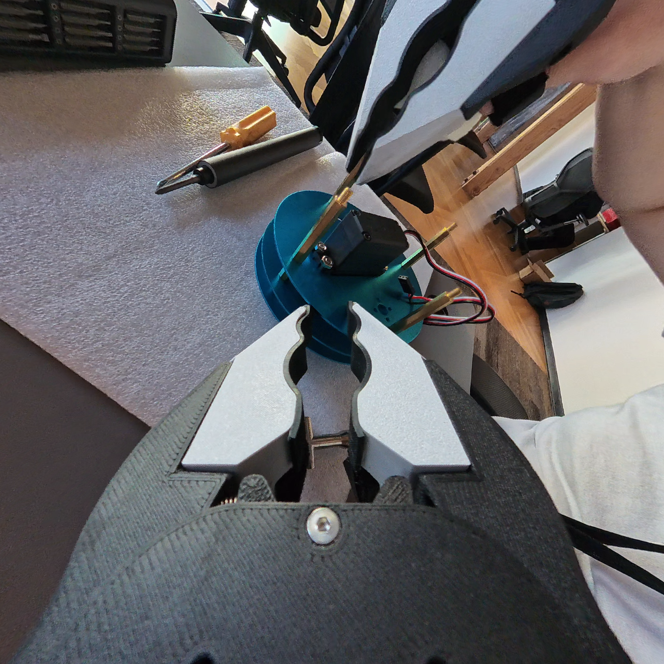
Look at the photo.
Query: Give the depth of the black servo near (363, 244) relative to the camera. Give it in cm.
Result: about 14.3 centimeters
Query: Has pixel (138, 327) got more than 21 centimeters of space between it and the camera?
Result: nope
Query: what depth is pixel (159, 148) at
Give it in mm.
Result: about 179 millimeters
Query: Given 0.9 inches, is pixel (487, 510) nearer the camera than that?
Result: nope
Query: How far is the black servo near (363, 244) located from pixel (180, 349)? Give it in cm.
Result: about 10.7 centimeters
